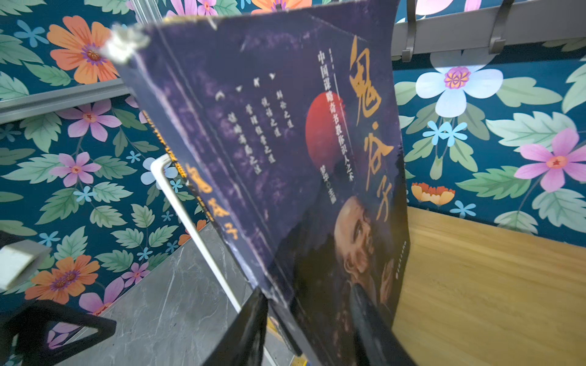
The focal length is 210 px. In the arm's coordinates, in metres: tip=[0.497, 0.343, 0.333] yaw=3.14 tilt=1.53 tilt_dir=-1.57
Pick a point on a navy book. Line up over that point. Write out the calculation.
Navy book: pixel (279, 131)
Where the gripper would land: (303, 294)
Offset right in the picture ≈ 0.000 m
Offset up in the picture ≈ 0.016 m
Picture right, in the arm's axes = (cos(yaw), sin(yaw)) = (cos(3.14), sin(3.14)) = (-1.000, 0.002)
Picture up, in the arm's axes = (-sin(yaw), cos(yaw)) = (-0.002, -1.000)
Move = offset right * picture right + offset up * picture up = 0.000 * (-1.000, 0.002) + 0.016 * (-0.002, -1.000) = (0.000, -0.016) m
Goal = tip + move = (0.497, 0.343) + (0.000, -0.016) = (0.497, 0.327) m
Length of the move = sqrt(0.000^2 + (-0.016)^2) = 0.016 m
Lined up to begin with (within 0.02 m)? 0.016 < 0.02, so yes
